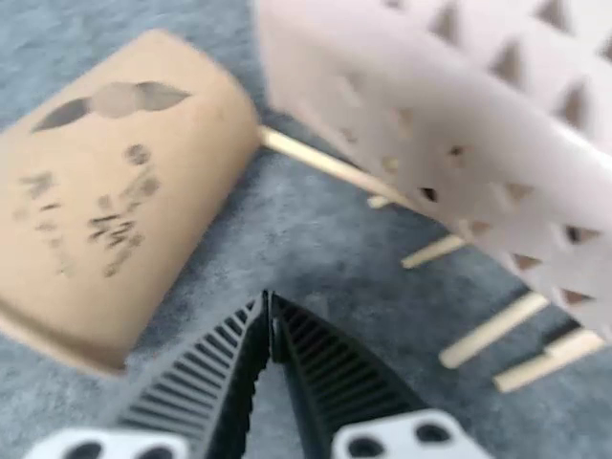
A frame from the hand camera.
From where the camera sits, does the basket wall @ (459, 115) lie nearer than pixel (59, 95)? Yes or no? yes
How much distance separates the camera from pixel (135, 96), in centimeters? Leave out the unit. 11.8
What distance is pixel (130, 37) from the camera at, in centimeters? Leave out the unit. 19.1
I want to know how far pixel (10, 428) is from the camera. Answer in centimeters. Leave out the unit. 14.5
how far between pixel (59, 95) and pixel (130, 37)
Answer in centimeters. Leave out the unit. 8.6
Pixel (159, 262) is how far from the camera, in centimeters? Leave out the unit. 11.9
